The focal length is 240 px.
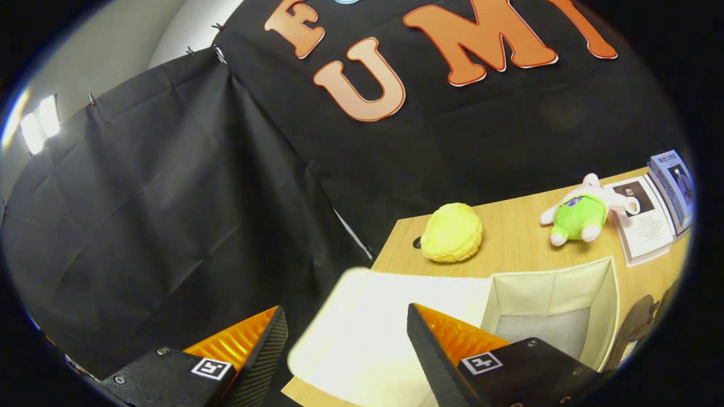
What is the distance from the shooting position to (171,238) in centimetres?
65.7

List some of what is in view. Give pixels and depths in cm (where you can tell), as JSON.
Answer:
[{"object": "open box", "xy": [554, 295]}, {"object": "green plush toy", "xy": [578, 213]}, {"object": "wooden table", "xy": [514, 244], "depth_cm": 49.5}, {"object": "yellow plush ball", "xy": [452, 231], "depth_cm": 54.1}, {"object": "storage box", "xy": [591, 288]}]

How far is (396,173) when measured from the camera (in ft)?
2.923

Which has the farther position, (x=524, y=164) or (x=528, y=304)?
(x=524, y=164)

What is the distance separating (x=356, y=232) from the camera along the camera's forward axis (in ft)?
4.004

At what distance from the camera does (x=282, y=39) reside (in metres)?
0.682

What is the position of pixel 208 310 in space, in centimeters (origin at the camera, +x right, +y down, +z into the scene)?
(-57.0, 45.9, 67.7)

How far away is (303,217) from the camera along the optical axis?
1004 millimetres

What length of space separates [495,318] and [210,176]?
0.996 metres

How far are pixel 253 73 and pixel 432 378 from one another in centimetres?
119.4

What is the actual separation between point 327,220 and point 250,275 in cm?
43.6

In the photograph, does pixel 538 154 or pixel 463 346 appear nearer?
pixel 463 346

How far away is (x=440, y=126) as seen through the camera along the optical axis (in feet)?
2.271

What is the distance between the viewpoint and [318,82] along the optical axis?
76.5 centimetres

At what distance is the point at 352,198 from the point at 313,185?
0.189m

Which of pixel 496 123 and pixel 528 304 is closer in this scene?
pixel 528 304

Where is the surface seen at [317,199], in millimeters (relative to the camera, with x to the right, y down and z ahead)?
(-198, -19, 1045)

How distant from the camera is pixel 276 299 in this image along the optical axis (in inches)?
34.32
